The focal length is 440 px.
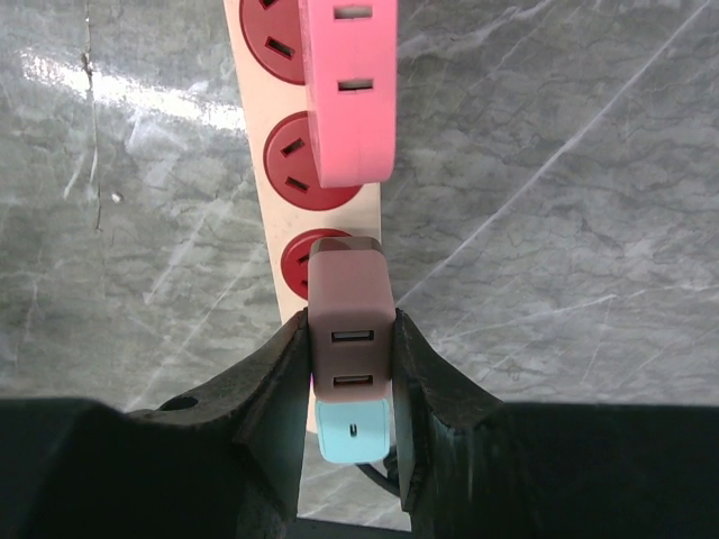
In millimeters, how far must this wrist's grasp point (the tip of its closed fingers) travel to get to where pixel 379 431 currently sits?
50

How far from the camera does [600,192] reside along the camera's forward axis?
195 mm

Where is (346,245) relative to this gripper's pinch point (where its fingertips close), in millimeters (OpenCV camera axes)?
(-2, -26, 8)

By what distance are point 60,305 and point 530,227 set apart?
0.791ft

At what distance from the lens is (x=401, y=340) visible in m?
0.12

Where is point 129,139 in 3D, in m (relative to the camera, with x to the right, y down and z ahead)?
(-0.098, -0.052, 0.180)

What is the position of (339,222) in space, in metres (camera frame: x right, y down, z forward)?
(-0.011, -0.017, 0.170)

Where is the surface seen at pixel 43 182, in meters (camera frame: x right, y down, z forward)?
(-0.141, -0.037, 0.190)

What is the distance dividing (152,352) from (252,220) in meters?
0.11

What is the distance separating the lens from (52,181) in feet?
0.62

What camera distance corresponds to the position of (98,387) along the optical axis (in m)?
0.27

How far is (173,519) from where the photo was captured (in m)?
0.05

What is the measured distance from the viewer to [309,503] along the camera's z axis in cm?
34.1

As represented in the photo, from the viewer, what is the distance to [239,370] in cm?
9.5

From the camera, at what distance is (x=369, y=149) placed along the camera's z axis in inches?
3.73

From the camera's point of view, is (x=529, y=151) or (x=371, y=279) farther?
(x=529, y=151)

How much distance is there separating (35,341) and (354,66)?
0.836 ft

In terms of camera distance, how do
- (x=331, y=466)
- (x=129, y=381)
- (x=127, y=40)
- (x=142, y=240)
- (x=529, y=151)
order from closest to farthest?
(x=127, y=40) < (x=529, y=151) < (x=142, y=240) < (x=129, y=381) < (x=331, y=466)

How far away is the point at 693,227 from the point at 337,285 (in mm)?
177

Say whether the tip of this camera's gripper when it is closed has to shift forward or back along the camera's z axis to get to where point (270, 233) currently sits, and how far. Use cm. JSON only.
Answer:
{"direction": "forward", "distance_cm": 2.3}

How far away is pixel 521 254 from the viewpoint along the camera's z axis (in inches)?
8.39

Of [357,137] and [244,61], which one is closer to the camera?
[357,137]

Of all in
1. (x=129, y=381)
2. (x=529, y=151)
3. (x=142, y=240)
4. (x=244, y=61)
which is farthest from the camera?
(x=129, y=381)

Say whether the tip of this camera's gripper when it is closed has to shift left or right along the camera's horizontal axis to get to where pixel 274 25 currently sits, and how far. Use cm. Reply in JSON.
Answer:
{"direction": "left", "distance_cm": 2.2}

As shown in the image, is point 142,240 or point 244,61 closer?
point 244,61

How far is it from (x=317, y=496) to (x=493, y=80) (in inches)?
12.20

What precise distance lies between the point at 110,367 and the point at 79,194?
0.11 meters
